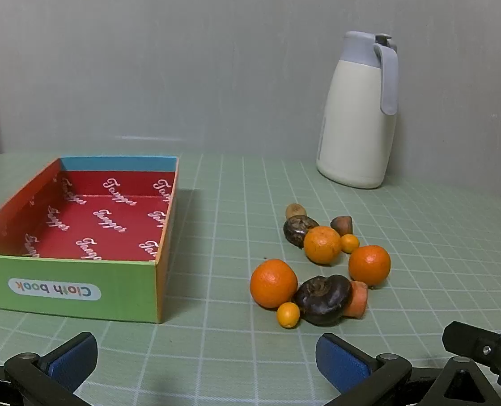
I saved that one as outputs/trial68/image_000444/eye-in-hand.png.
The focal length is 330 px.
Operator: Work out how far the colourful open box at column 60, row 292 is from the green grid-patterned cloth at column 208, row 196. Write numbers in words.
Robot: two hundred seventy-five millimetres
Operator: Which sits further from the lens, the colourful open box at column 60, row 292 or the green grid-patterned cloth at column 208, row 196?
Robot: the green grid-patterned cloth
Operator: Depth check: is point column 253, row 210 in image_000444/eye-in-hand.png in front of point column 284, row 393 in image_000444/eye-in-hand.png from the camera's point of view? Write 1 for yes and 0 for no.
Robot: 0
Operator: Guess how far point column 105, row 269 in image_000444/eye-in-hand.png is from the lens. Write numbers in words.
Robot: two hundred six millimetres
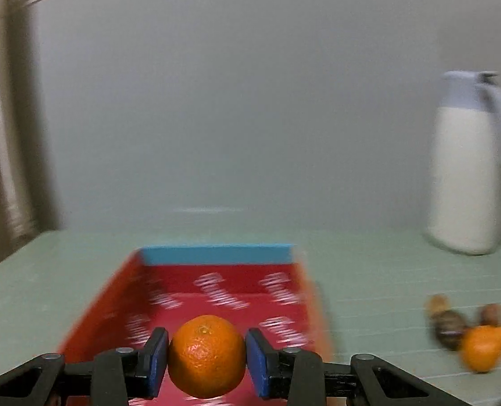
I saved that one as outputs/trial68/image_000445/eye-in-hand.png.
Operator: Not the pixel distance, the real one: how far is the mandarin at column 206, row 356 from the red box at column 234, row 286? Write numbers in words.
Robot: two hundred forty-one millimetres
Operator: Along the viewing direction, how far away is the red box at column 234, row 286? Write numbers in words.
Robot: three hundred fifty-two millimetres
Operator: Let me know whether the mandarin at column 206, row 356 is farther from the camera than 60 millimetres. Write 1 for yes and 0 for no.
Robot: 1
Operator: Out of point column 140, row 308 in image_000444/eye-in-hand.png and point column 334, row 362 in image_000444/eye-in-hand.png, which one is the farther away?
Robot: point column 140, row 308 in image_000444/eye-in-hand.png
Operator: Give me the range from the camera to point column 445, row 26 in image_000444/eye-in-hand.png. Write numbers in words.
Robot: five hundred fifty-seven millimetres
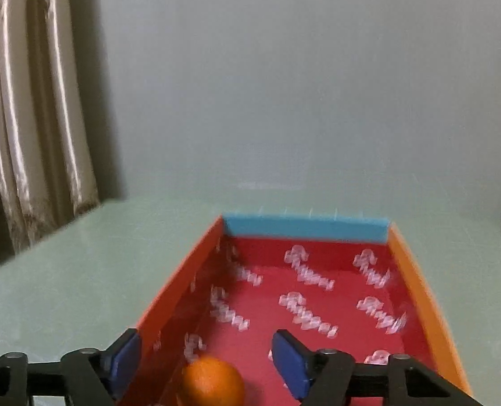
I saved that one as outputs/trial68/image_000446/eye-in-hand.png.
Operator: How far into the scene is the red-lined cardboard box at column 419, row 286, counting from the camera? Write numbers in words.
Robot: two hundred two millimetres
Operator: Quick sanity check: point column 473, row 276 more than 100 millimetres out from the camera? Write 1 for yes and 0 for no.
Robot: 1
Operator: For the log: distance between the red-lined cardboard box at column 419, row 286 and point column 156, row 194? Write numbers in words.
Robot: five hundred fifty-eight millimetres
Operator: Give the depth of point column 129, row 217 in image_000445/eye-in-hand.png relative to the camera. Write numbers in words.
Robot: six hundred thirty-three millimetres
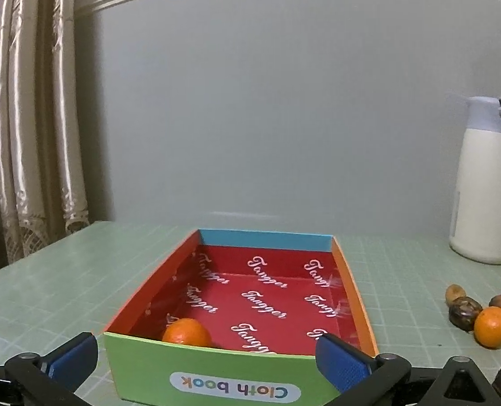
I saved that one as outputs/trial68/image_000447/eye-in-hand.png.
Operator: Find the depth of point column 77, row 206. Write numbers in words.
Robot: six hundred eighty-two millimetres
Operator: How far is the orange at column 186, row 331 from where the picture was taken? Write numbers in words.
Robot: two hundred twenty-three millimetres
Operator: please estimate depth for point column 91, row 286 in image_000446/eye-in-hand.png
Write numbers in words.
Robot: three hundred eleven millimetres
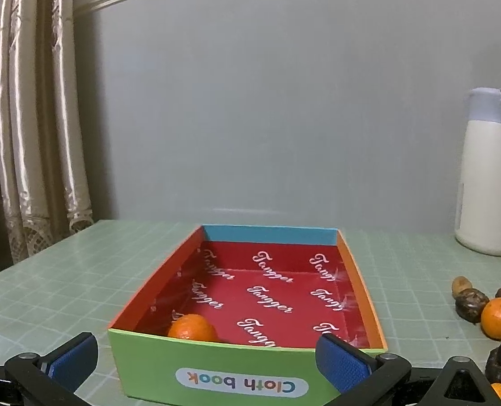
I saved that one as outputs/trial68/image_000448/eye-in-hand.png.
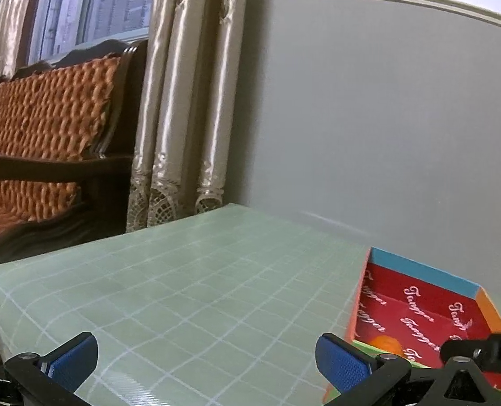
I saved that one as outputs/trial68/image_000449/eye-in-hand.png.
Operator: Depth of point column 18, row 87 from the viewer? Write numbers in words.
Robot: one thousand eighty-four millimetres
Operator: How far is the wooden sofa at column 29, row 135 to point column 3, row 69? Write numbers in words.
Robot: eight hundred ninety-six millimetres
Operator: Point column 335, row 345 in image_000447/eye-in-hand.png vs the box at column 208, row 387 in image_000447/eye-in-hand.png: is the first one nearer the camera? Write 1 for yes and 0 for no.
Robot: 1
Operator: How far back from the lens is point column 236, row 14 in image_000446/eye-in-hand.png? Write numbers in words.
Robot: five hundred nineteen millimetres
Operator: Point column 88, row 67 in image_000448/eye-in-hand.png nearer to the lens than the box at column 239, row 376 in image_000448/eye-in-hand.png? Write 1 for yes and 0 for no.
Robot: 0
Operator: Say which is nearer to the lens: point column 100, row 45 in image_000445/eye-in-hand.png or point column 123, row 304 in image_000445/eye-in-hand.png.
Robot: point column 123, row 304 in image_000445/eye-in-hand.png
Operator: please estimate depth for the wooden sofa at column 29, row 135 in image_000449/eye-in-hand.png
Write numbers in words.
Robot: nine hundred forty-five millimetres
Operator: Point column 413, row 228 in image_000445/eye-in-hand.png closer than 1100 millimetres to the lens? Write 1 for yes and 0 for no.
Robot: 1
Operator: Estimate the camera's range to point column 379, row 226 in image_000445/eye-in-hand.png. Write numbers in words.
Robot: five hundred seventy-six millimetres
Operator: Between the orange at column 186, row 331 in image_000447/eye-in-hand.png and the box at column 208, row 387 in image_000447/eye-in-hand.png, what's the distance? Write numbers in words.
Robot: fifty-seven millimetres
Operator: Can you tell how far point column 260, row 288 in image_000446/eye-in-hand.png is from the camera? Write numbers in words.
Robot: three hundred millimetres
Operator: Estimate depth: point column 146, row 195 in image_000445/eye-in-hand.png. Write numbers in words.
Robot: six hundred seventeen millimetres
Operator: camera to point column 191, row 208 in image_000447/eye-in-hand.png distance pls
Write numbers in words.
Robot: six hundred ninety-five millimetres
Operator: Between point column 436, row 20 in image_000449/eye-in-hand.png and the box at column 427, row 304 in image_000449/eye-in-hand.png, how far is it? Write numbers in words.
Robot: five hundred sixty-two millimetres
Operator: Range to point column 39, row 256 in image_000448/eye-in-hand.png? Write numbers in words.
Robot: four hundred sixty-three millimetres
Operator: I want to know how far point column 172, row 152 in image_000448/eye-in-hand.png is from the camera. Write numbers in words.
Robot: six hundred eighty-seven millimetres
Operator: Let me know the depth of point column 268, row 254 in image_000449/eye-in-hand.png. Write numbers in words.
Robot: four hundred seventy-two millimetres
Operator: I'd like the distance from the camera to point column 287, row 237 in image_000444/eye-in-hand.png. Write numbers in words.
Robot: three hundred seventy-two millimetres
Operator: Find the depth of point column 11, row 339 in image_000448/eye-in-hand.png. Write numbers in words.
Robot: two hundred thirty-seven millimetres
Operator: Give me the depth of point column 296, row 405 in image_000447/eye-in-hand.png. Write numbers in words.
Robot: one hundred sixty-nine millimetres
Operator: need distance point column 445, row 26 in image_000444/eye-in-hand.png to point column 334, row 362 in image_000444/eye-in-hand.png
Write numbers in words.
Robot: seven hundred forty-five millimetres
